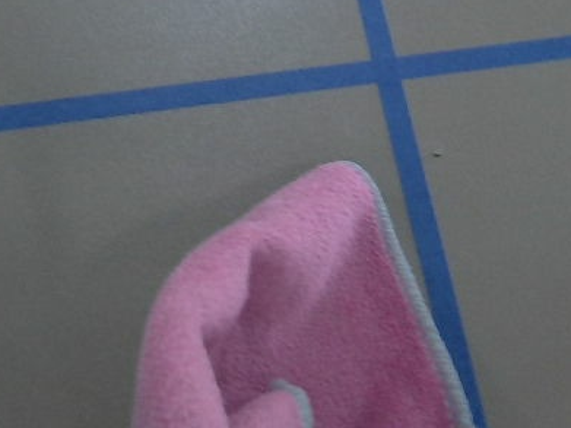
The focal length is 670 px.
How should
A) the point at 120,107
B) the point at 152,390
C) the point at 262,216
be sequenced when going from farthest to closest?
the point at 120,107, the point at 262,216, the point at 152,390

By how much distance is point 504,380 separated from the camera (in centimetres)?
24.8

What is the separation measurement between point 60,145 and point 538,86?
19.0 cm

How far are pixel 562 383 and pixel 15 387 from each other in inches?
7.50

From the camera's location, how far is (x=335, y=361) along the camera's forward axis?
0.760ft

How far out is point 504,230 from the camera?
26.3 centimetres

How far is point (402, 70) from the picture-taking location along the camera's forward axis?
274 mm

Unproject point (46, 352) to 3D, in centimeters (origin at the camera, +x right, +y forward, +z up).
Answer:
(-8.2, 22.6, -4.8)

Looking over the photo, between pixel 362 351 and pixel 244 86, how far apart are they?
0.108m

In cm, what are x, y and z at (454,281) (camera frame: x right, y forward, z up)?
(6.1, 25.5, -2.4)

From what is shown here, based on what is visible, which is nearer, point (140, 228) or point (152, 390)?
point (152, 390)

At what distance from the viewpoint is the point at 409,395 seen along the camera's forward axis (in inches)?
9.28

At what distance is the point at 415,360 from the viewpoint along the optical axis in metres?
0.238

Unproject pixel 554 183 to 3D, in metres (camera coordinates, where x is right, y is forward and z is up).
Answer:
(0.103, 0.271, 0.012)

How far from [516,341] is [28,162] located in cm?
18.8

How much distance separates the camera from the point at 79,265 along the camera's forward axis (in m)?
0.235

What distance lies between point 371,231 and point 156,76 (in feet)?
0.330

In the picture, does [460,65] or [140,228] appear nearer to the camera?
[140,228]

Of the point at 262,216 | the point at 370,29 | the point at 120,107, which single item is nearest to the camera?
the point at 262,216

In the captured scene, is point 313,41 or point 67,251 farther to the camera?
point 313,41

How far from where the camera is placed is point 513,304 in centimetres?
25.6

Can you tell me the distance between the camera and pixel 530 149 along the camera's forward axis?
0.273 m

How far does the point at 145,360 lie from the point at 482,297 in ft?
0.440
